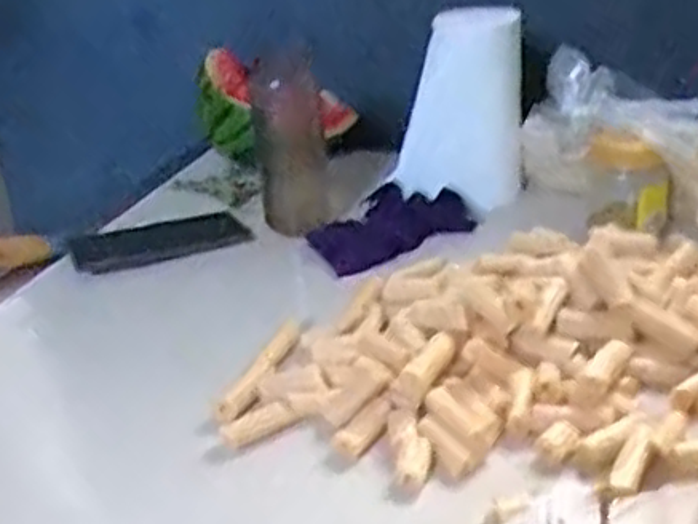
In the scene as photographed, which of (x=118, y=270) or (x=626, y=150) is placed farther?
(x=118, y=270)

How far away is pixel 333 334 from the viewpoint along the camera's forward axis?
786mm

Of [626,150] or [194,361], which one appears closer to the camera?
[626,150]

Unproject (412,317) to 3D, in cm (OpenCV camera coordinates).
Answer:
(5.0, 4.3, 73.8)

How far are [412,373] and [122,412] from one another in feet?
1.558

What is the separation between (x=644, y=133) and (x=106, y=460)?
0.663m

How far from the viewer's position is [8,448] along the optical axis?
972mm

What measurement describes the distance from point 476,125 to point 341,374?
373mm

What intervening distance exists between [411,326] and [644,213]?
308 mm

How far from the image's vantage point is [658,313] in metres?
0.740

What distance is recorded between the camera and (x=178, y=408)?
3.485 ft

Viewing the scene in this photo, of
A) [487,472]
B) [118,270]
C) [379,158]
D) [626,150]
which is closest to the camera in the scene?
[487,472]

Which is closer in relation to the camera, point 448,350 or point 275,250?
point 448,350

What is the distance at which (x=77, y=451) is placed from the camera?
3.352 feet

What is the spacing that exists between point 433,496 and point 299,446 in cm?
11.4

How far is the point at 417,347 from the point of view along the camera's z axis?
712mm

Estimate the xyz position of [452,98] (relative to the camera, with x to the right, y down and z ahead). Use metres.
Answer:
(0.107, -0.169, 0.973)

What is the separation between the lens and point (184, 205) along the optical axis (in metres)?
1.125

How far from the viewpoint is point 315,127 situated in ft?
3.171

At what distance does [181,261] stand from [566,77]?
1.403 feet

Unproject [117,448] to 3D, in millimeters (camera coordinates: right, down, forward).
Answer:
(-253, 203, 1040)

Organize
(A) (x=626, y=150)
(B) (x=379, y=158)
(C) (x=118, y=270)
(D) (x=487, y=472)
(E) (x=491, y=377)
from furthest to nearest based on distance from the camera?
(B) (x=379, y=158) > (C) (x=118, y=270) > (A) (x=626, y=150) > (E) (x=491, y=377) > (D) (x=487, y=472)

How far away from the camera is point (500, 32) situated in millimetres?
951
